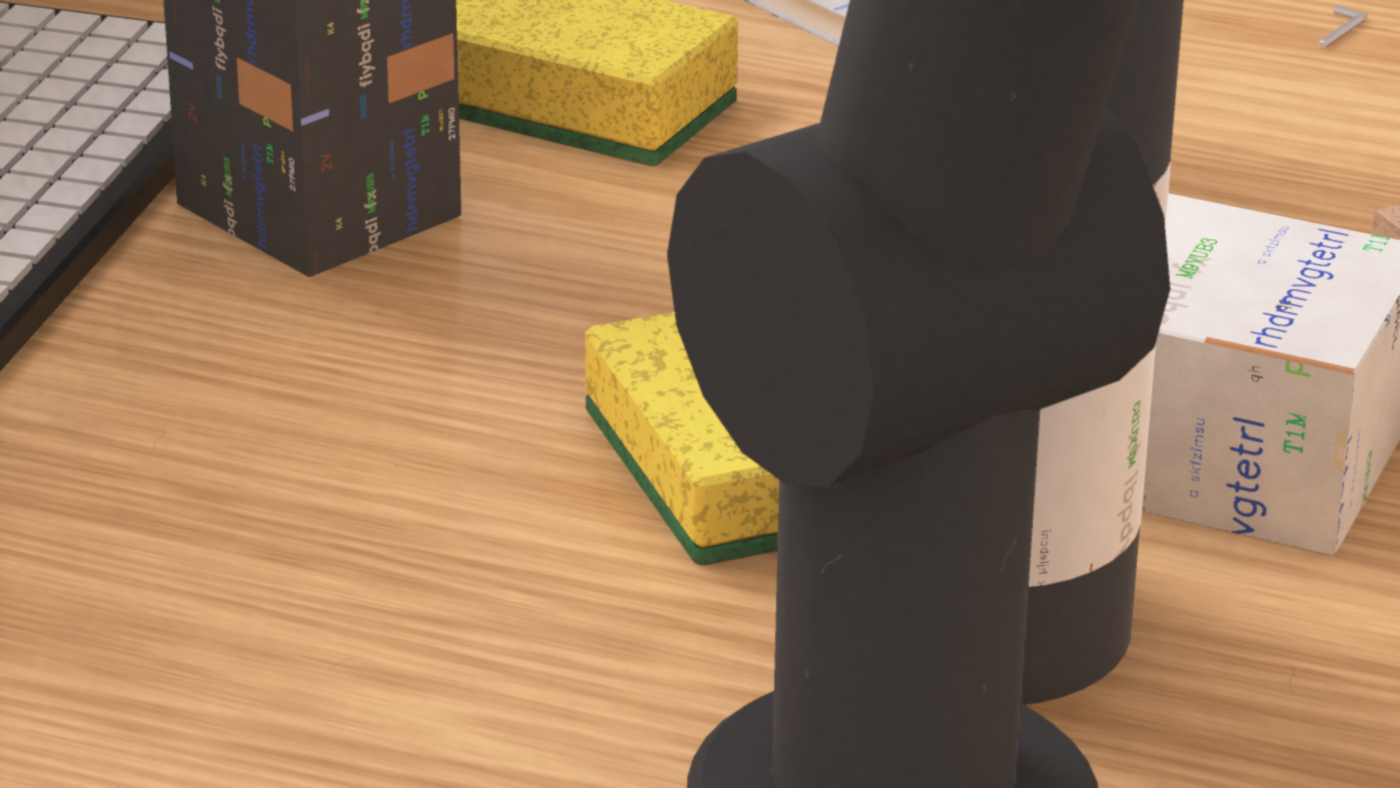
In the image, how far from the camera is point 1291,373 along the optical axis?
109.0cm

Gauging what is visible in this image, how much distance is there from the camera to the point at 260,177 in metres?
1.260

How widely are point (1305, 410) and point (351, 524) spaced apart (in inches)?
11.37

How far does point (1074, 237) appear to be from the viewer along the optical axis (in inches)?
33.63

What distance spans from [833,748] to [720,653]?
5.91 inches

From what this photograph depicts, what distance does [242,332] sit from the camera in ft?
4.025

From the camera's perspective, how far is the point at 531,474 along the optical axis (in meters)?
1.150

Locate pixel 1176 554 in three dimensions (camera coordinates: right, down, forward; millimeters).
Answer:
(144, 48, 1114)

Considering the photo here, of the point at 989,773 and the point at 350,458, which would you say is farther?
the point at 350,458

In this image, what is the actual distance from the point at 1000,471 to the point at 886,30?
12.6 centimetres

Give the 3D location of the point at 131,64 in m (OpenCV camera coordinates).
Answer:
(-0.211, -0.122, 1.370)

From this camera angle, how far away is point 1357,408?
43.16 inches

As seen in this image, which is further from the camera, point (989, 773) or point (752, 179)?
point (989, 773)

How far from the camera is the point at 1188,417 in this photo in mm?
1112

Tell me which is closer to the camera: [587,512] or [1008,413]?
[1008,413]

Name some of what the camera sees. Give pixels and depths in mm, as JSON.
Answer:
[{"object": "sponge", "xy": [597, 72], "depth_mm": 1329}]

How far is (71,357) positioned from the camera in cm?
121.1

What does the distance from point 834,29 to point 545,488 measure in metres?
0.348
